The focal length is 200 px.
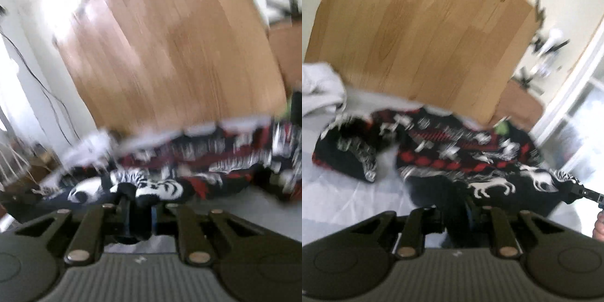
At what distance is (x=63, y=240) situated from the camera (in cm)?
6.7

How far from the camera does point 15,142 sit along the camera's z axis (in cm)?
103.2

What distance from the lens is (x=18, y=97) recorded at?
0.925m

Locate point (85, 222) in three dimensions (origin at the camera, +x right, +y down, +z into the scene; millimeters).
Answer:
(-26, 29, 76)

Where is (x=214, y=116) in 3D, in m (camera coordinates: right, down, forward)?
(0.211, -0.111, 0.647)

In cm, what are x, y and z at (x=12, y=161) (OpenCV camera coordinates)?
(-73.0, 5.7, 89.8)

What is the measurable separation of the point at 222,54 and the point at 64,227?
0.606m

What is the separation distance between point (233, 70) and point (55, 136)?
88.7 centimetres

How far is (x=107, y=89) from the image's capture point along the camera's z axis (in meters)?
0.810

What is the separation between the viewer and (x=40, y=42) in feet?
2.778

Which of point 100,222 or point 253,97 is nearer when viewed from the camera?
point 100,222

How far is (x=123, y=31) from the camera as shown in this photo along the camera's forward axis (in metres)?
0.633

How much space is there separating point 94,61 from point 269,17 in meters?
0.668

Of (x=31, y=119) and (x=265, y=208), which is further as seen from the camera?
(x=31, y=119)

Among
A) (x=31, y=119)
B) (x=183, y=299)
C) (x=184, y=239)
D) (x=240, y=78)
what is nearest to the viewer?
(x=183, y=299)

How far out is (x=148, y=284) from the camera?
0.045 m

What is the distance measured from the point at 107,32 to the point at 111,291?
0.799 metres

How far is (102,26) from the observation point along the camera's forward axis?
65.5cm

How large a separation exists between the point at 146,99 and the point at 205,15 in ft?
1.245

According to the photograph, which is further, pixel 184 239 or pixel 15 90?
pixel 15 90

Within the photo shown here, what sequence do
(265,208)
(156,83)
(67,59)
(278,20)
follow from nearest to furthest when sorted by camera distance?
(265,208) → (278,20) → (156,83) → (67,59)

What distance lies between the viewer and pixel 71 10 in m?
0.667

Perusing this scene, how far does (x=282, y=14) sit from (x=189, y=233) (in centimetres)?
61.1
